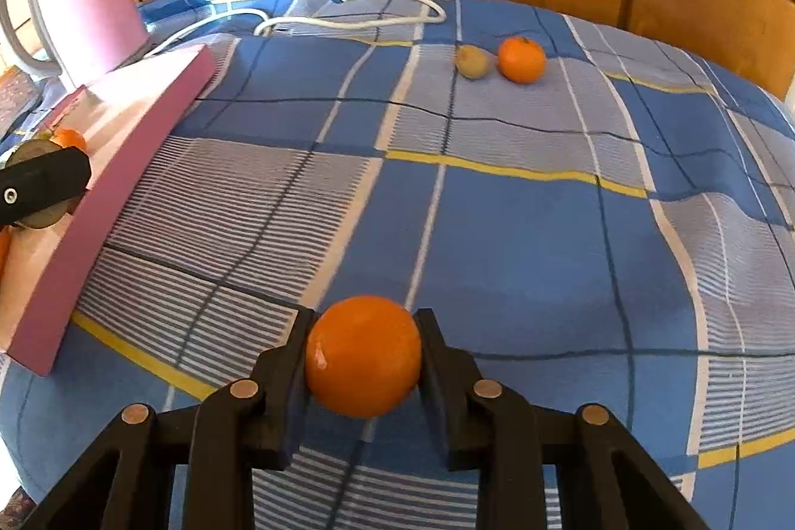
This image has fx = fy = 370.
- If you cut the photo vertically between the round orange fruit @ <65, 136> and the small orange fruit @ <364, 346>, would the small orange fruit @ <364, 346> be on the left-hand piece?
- no
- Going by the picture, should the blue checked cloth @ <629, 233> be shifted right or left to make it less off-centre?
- left
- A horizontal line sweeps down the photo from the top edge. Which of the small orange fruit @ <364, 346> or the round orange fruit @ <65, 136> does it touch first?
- the round orange fruit
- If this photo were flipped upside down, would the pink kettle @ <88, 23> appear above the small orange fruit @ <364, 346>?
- no
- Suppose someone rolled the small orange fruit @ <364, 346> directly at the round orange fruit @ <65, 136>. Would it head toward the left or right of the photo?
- left
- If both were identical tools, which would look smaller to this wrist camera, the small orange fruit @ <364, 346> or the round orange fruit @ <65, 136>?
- the round orange fruit
